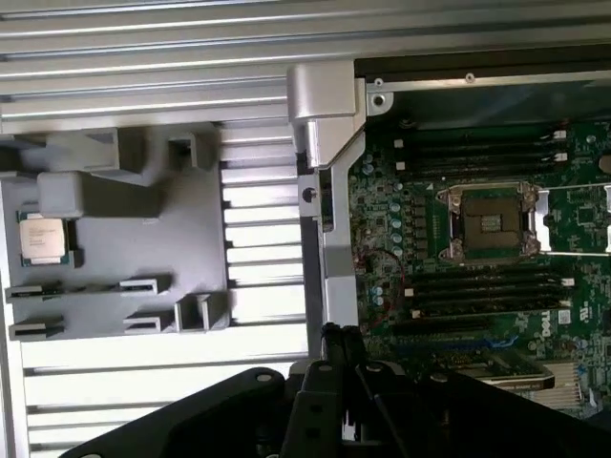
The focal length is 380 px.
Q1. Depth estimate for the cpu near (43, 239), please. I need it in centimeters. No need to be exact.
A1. 35 cm

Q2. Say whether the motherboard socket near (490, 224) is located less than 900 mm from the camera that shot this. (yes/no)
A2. Yes

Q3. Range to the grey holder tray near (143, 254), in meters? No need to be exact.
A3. 0.36 m

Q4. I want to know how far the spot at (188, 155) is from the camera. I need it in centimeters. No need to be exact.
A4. 35 cm

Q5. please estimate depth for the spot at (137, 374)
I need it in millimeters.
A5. 378 mm

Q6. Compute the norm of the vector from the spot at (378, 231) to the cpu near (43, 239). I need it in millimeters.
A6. 316 mm

